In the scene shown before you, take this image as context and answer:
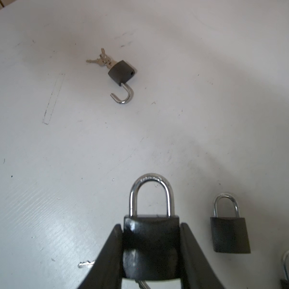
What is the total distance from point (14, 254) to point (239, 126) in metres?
0.29

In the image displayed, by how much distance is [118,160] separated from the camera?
0.21 meters

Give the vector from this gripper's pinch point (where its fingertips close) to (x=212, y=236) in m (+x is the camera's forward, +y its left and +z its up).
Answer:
(0.064, -0.064, -0.037)

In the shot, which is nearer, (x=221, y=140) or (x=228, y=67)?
(x=221, y=140)

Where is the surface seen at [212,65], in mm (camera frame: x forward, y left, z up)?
(240, -104, 114)

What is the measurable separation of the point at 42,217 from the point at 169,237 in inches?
7.08

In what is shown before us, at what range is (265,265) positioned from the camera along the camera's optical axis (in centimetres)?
14.9

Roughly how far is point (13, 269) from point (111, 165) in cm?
14.2

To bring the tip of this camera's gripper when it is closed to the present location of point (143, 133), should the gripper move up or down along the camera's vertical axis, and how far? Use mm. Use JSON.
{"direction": "up", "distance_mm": 62}

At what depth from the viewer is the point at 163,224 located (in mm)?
87

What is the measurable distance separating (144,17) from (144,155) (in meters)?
0.26

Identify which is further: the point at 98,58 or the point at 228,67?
the point at 98,58

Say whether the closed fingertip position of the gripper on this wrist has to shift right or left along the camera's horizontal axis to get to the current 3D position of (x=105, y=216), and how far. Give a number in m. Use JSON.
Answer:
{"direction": "left", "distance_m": 0.047}

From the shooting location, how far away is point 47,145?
0.23 meters

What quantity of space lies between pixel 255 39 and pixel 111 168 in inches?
11.32

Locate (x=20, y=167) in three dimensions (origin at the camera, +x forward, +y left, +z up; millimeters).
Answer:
(225, 165, -28)

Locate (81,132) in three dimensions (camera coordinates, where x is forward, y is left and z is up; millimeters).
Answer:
(231, 87, 16)

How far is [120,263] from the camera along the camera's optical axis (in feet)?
0.26

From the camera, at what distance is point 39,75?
0.936 ft

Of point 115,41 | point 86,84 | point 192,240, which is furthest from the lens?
point 115,41

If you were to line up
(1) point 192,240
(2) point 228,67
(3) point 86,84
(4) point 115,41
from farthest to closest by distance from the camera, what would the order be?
(4) point 115,41 > (3) point 86,84 > (2) point 228,67 > (1) point 192,240

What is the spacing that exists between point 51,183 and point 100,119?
9.9 centimetres

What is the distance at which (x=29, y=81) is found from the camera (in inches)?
11.13

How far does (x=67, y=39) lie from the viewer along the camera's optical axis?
1.017ft

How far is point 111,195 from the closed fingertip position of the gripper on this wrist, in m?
0.11

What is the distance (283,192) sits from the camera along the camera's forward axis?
0.549 feet

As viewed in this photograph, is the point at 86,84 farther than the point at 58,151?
Yes
